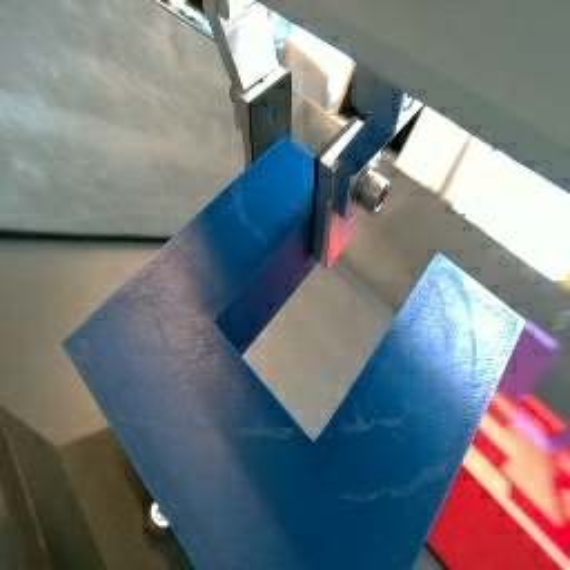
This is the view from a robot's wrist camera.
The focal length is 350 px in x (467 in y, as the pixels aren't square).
Q1. Range to the spot at pixel column 252, row 94 (millimeters)?
A1. 128 millimetres, roughly.

Q2. Say whether the spot at pixel column 497, row 519 sits closer to the lens than the spot at pixel column 250, row 535 does. Return a boolean.
A2. false

Q3. Give the depth of the spot at pixel column 568, row 281 relative to the camera. I need it in millimeters.
A3. Depth: 438 millimetres.

Q4. Tell me the distance from the camera to the spot at pixel column 101, row 130. I need it in millimeters.
A4. Around 307 millimetres.

Q5. The spot at pixel column 473, row 188 closer than the spot at pixel column 47, row 286? Return a boolean.
A5. false

Q6. Compute the norm of the vector from the spot at pixel column 252, row 94 to the spot at pixel column 47, row 286. I need it in millimeters.
A6. About 187 millimetres, straight-line.

